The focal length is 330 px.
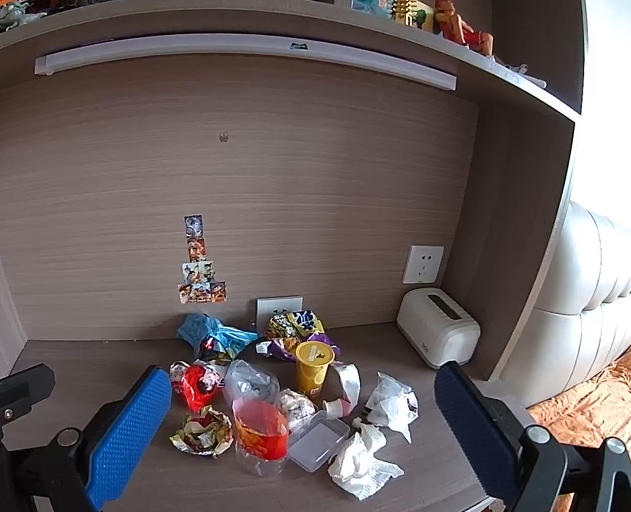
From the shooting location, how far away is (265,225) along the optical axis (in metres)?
0.523

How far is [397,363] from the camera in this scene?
0.572 m

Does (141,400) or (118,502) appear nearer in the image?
(141,400)

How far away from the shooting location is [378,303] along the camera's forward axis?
0.659m

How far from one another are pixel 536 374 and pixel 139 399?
89.5 cm

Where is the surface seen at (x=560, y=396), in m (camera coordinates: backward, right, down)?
(-0.715, 0.764, 0.412)

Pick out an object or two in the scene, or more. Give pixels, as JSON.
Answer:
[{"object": "clear plastic lid", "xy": [317, 441]}, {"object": "bed", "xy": [628, 439]}]

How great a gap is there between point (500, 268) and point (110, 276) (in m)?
0.688

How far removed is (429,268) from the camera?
65.4cm

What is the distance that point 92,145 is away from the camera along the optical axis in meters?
0.382

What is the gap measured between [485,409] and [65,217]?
574 mm

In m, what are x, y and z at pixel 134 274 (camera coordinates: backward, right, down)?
(-0.488, -0.305, 0.027)

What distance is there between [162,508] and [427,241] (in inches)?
25.08

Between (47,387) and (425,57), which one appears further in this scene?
(425,57)

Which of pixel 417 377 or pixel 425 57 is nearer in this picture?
pixel 425 57

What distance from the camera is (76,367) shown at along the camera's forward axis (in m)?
0.437

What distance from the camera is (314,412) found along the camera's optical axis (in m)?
0.423

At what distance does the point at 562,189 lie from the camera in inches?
14.93
